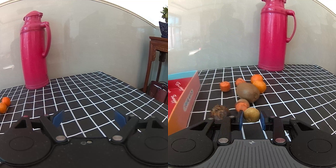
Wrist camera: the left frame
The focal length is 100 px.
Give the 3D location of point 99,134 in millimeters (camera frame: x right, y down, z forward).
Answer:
(33, 110, 189)

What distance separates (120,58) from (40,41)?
59.5cm

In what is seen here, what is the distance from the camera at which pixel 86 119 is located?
0.237 m

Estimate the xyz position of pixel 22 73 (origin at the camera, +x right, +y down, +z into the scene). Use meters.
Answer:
(-0.358, -0.065, 0.474)

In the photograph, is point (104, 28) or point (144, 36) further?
point (144, 36)

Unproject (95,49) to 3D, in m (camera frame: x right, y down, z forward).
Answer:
(0.070, -0.229, 0.609)

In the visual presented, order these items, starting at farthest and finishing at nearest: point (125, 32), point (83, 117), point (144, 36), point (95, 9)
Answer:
1. point (144, 36)
2. point (125, 32)
3. point (95, 9)
4. point (83, 117)

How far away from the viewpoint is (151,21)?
756 millimetres

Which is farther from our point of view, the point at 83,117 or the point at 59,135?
the point at 83,117

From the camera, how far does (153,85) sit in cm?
68.5

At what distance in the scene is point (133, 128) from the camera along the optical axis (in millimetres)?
64

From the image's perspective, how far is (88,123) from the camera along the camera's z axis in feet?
0.733

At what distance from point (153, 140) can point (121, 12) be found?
34.14 inches

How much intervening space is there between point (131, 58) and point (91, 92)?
24.12 inches

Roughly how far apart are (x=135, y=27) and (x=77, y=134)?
3.060 ft

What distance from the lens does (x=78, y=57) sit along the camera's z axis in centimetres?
58.3

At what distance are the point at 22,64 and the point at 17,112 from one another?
24.5cm

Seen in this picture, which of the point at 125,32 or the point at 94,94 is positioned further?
the point at 125,32

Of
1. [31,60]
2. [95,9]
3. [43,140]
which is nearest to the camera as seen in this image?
[43,140]

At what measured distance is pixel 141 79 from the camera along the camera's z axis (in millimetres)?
925

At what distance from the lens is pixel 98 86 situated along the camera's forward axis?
43.3 cm

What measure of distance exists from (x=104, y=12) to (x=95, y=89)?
0.563m

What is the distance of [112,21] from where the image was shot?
58.4 centimetres
